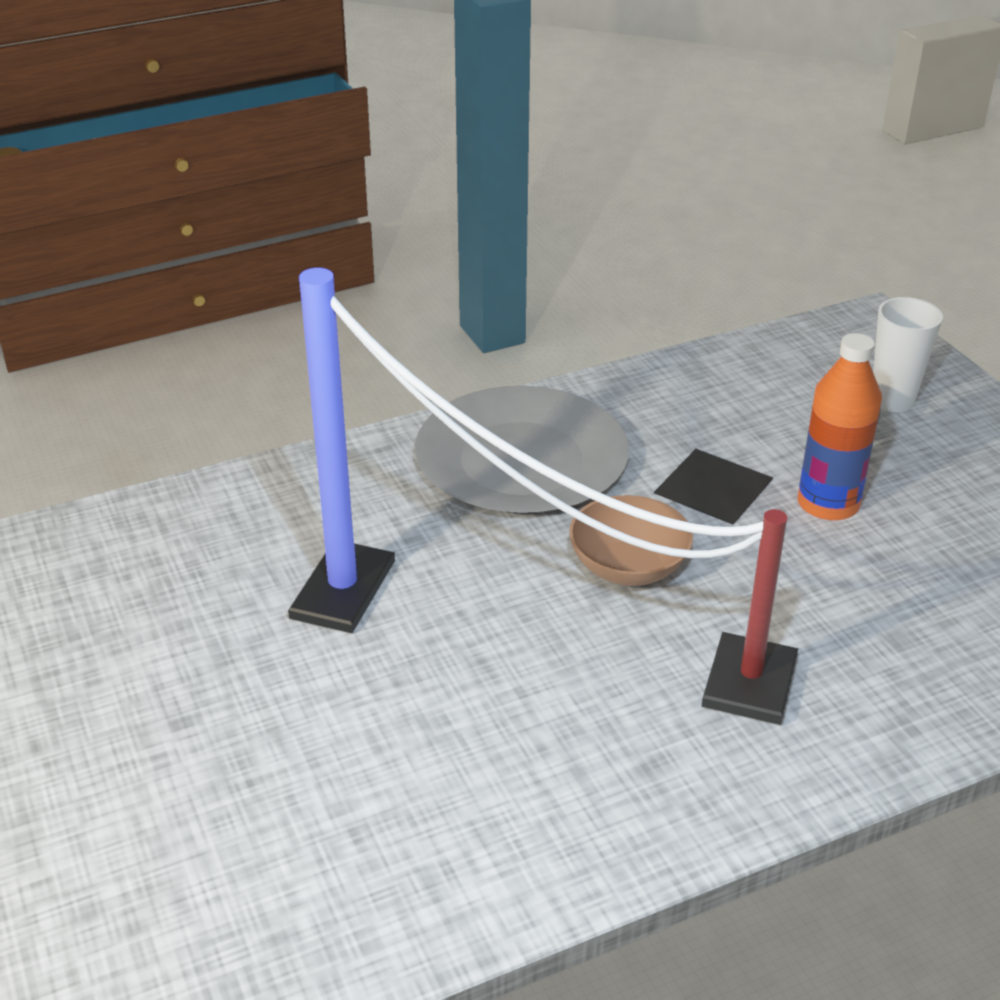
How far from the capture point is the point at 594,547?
4.600 feet

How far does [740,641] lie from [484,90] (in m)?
1.810

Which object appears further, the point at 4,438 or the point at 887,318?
the point at 4,438

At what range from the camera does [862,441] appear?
54.79 inches

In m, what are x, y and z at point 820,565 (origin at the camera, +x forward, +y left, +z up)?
(1.395, -0.310, -0.063)

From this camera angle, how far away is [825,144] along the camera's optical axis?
406.4 centimetres

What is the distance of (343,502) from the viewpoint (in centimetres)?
128.5

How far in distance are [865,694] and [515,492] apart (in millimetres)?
413

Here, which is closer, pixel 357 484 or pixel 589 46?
pixel 357 484

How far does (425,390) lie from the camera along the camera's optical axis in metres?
1.185

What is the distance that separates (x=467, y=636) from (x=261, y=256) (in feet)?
6.926

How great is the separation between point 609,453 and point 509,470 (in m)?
0.323

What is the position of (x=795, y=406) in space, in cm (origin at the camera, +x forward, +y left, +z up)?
(160.6, -32.9, 10.4)

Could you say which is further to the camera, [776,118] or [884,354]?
[776,118]

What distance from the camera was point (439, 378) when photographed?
312.7cm

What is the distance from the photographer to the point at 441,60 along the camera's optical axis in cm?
454.2

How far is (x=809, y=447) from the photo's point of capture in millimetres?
1423
